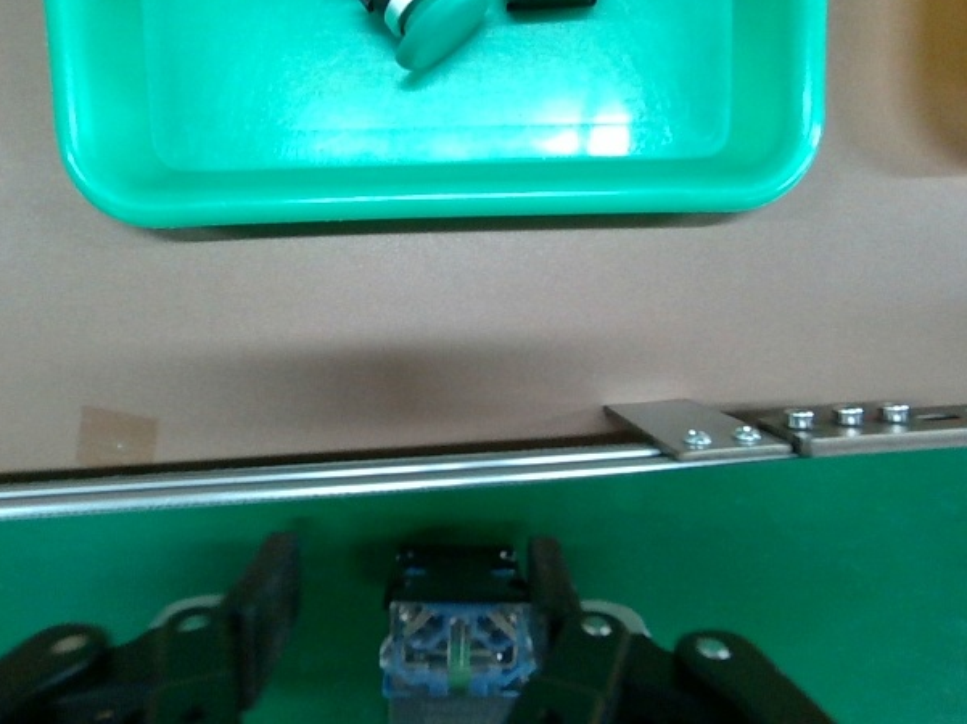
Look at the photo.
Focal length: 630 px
Question: To aim at the green tray at pixel (229, 87), where should the TCP go, across and up or down? Measure in m.
Answer: 0.070 meters to the left; 0.143 meters up

Question: What is the remaining forward travel for the fingers to reach the green tray at pixel (229, 87)? Measure in m.
Answer: 0.077 meters

